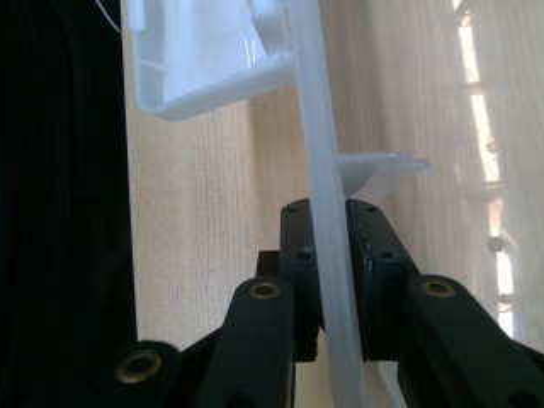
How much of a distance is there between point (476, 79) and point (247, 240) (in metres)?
0.125

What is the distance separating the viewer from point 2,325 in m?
0.168

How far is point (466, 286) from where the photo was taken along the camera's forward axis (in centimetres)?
15.0

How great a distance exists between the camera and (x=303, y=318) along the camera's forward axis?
0.238 ft

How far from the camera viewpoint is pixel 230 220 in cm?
16.6

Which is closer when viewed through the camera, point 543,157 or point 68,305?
point 543,157

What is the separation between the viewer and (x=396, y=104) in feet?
0.532

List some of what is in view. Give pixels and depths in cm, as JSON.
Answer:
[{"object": "thin upright plastic wall", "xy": [320, 170], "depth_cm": 6.2}]

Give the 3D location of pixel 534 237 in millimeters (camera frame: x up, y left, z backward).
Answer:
(-14, -112, -149)

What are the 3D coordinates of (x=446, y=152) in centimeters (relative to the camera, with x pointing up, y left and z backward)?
(2.3, -7.7, -15.7)

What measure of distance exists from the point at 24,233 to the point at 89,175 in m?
0.040

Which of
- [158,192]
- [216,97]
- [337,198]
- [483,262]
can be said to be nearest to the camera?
[337,198]

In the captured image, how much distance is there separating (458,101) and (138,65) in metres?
0.132

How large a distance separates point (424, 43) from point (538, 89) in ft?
0.178

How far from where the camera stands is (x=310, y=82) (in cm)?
6.3

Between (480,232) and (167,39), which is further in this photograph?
(480,232)

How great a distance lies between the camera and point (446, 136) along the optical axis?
158 mm

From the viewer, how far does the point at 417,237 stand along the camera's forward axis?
0.507 feet
